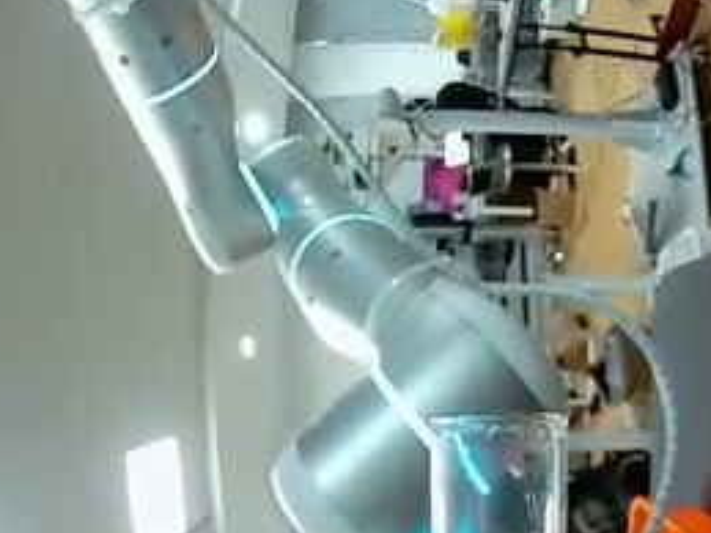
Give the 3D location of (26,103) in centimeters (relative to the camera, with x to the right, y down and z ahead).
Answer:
(-141.3, -75.7, 214.1)

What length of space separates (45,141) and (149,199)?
102.1 cm

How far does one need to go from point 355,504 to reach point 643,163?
2448 millimetres

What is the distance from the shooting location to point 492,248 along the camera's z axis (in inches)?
191.63

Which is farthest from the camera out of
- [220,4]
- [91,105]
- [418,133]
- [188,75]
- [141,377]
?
[220,4]

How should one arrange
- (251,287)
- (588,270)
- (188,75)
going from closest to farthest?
(188,75) < (588,270) < (251,287)

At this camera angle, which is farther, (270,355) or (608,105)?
(270,355)

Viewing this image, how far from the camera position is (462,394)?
31.9cm

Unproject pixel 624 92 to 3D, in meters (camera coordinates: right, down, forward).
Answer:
(1.414, -1.029, 2.896)

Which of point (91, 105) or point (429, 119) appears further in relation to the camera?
point (91, 105)

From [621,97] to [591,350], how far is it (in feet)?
4.76

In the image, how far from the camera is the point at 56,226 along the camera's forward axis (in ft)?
7.88

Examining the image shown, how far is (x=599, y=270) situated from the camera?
3.42 metres

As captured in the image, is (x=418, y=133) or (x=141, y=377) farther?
(x=141, y=377)

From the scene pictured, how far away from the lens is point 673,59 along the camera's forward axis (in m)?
1.96

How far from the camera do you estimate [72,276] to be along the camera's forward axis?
8.268 ft

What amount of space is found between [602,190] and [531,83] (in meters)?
2.13

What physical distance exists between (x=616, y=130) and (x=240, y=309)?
316.1cm

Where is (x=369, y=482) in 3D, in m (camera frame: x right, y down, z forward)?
(0.006, 0.120, 0.312)

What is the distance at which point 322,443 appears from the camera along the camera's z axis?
336 mm

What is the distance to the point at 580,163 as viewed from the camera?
12.852ft

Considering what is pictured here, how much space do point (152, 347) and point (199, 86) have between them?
298.2 centimetres

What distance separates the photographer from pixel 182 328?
3.66 metres
